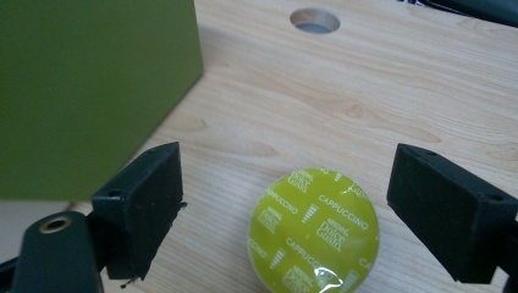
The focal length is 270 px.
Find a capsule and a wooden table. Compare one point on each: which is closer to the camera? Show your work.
Capsule: pixel (313, 226), depth ≈ 11.1 cm
Wooden table: pixel (391, 104), depth ≈ 19.8 cm
Depths: 11.1 < 19.8
Answer: capsule
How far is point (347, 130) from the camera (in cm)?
18.1
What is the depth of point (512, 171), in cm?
16.6
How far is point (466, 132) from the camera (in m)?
0.184
